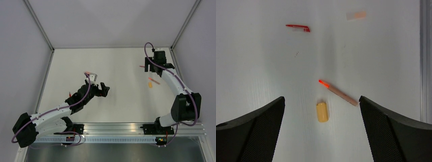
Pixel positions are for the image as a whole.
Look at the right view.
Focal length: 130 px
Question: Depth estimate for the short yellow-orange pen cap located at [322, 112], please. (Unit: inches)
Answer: 11 inches

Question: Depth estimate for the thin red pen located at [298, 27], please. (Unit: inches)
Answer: 11 inches

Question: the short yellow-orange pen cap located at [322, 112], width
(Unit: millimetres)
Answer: 26 millimetres

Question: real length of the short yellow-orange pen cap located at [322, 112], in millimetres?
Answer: 44 millimetres

